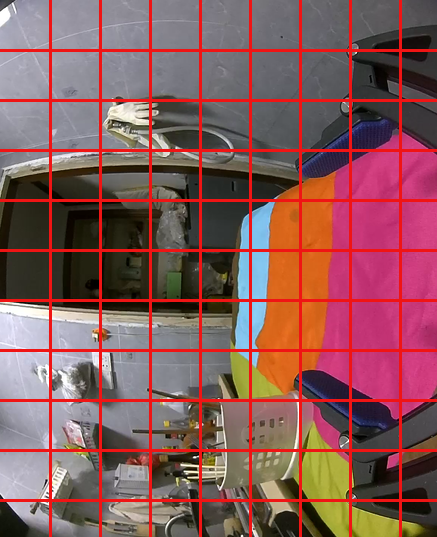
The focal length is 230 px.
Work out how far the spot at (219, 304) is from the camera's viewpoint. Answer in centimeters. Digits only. 191.6
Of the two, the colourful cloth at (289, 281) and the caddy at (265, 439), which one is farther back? colourful cloth
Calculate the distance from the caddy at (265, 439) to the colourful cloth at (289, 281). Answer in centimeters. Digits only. 24.7
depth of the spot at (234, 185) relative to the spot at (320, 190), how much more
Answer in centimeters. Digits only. 109.6
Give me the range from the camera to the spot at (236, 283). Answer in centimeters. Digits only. 63.7
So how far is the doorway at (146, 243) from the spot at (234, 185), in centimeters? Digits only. 114.7
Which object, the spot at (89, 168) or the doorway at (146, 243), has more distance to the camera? doorway at (146, 243)
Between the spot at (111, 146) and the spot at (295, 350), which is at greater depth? spot at (111, 146)
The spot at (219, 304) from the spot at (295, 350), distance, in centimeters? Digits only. 160.2
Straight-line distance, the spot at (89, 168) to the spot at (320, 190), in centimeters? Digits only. 108.1
